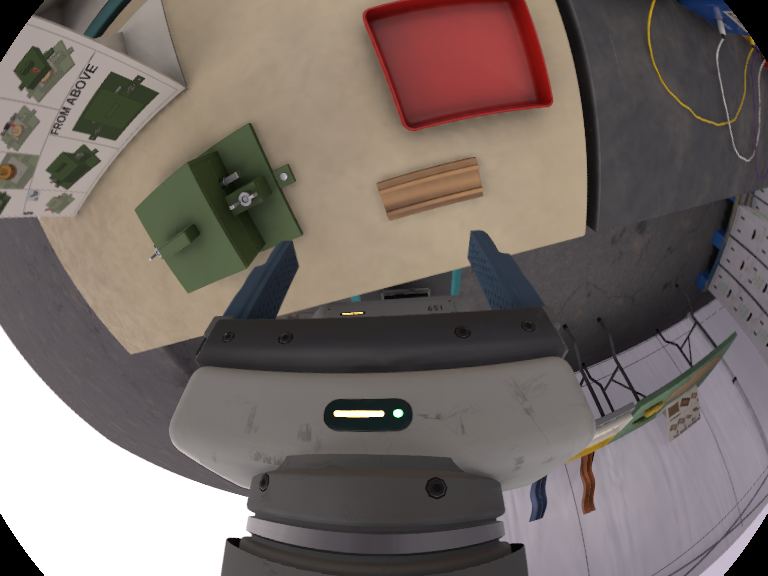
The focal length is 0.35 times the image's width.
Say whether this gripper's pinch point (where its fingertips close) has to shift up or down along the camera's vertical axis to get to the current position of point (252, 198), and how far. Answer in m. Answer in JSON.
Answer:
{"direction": "up", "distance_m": 0.073}

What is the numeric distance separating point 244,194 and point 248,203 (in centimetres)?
1.1

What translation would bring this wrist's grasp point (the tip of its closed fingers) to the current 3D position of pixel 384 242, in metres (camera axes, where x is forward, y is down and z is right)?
(0.182, -0.034, 0.002)

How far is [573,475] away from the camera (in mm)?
1239

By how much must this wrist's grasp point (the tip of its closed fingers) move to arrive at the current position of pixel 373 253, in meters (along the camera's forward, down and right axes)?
(0.192, -0.021, -0.012)

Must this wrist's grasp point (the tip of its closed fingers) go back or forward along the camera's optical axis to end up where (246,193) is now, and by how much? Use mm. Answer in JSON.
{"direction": "forward", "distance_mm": 88}

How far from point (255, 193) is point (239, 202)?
1.02 inches

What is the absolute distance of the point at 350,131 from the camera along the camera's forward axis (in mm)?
259

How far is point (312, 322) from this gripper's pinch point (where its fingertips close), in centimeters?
9.3

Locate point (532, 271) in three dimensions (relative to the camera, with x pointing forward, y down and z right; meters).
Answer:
(1.245, -0.086, 0.770)

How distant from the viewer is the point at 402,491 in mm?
34

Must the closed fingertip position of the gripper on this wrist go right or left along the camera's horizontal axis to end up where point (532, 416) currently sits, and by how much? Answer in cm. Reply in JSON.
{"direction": "right", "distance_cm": 3.4}

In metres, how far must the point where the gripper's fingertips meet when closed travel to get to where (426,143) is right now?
0.179

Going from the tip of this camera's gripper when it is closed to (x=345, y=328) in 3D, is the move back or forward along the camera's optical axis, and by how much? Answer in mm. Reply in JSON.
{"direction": "back", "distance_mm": 86}

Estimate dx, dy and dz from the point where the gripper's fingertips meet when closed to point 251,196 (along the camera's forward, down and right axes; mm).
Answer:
(81, -70, -135)

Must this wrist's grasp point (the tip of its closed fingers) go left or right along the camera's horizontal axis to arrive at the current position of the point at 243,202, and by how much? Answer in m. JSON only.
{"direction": "left", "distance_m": 0.152}

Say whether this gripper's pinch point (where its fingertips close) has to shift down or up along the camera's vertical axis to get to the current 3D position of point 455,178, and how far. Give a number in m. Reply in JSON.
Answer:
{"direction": "up", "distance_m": 0.102}

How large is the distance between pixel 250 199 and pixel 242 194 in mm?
11

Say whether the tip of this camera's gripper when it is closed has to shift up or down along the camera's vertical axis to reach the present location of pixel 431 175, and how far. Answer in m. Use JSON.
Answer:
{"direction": "up", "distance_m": 0.102}

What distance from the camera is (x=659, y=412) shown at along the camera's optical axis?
3.527ft
